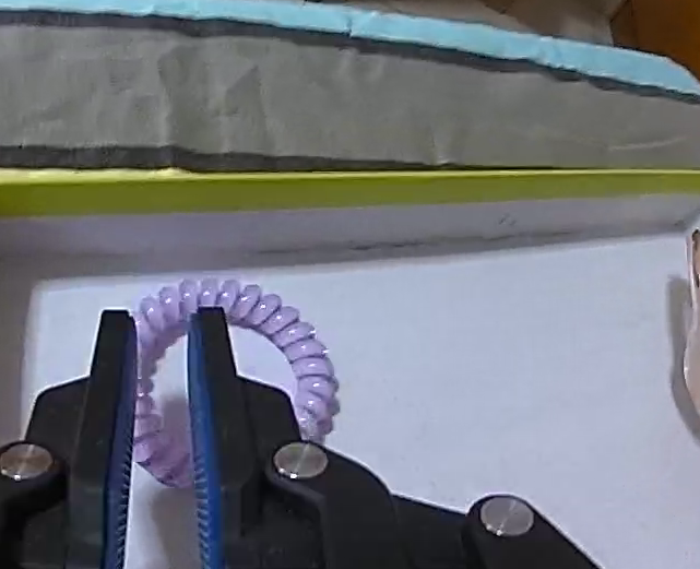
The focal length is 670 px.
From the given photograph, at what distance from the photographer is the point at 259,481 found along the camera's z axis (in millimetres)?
78

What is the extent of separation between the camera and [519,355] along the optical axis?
20.2 cm

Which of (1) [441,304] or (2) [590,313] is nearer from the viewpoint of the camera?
(1) [441,304]

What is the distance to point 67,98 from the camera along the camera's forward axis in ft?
0.568

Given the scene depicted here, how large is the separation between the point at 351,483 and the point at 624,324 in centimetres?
18.1

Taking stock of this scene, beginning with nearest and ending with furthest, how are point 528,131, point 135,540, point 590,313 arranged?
point 135,540 < point 590,313 < point 528,131

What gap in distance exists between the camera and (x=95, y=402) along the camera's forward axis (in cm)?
8.5

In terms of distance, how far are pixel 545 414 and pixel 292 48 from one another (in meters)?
0.144

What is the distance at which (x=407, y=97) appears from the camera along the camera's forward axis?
0.230 meters

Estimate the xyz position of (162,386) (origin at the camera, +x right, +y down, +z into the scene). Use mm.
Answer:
(-42, 24, 151)

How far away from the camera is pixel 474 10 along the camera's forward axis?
1.153 meters

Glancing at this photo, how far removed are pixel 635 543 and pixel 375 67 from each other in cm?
18.6

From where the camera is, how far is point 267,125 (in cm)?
20.0

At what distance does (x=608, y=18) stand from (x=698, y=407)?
1400 millimetres

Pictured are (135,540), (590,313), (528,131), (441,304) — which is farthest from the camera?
(528,131)

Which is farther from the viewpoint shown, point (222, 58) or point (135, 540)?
point (222, 58)

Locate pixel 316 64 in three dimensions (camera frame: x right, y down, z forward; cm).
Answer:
(-1.0, -7.3, 21.8)

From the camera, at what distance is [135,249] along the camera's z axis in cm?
15.5

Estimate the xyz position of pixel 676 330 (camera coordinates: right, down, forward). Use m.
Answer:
(0.130, 0.023, 0.243)

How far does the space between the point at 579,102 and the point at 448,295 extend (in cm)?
13.2

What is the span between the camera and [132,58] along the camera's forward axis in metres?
0.187

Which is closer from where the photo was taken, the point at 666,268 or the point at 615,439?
the point at 615,439

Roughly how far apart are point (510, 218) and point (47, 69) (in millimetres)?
149
